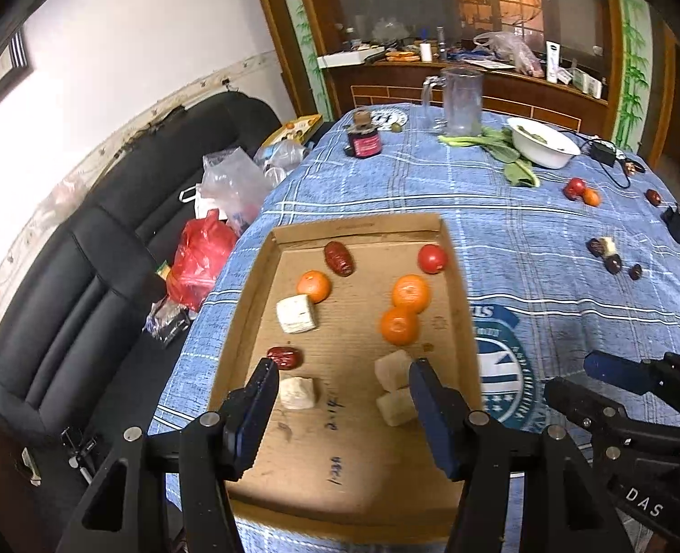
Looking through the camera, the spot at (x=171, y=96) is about thirty-six inches away.
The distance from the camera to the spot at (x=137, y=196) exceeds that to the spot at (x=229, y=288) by eighteen inches.
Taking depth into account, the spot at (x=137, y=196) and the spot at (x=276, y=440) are thirty-nine inches apart.
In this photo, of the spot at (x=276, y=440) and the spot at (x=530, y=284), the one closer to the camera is the spot at (x=276, y=440).
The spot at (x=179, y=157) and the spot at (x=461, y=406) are forty-six inches apart.
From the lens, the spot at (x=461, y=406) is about three inches away.
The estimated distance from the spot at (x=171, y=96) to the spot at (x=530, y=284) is fifty-seven inches.
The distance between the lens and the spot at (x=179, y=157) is thirty-five inches.
